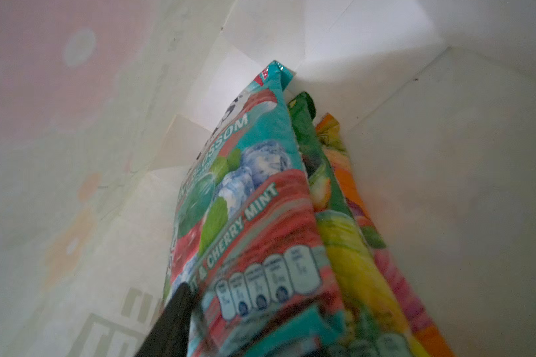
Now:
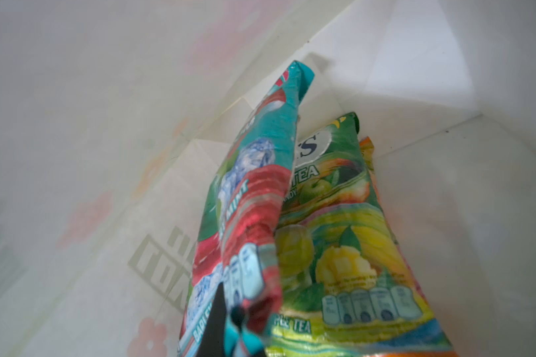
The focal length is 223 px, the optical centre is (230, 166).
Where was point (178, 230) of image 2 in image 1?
[135, 291]
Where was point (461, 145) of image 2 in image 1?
[436, 92]
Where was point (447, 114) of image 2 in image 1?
[409, 59]
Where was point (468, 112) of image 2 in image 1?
[433, 49]
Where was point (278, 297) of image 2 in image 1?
moved
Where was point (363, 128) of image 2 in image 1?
[319, 105]
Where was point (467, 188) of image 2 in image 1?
[457, 145]
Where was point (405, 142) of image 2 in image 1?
[370, 108]
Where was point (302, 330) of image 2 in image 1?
out of view
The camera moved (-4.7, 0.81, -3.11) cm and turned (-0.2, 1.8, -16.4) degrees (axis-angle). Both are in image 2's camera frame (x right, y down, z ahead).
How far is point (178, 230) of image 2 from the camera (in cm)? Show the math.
Same point in image 1: (135, 291)
Lens distortion: small, but non-square pixels can throw off triangulation
Depth by eye ≈ 17.9 cm
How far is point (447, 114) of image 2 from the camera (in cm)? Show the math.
Same point in image 1: (409, 59)
Lens distortion: small, but non-square pixels can throw off triangulation
Depth by eye ≈ 15.8 cm
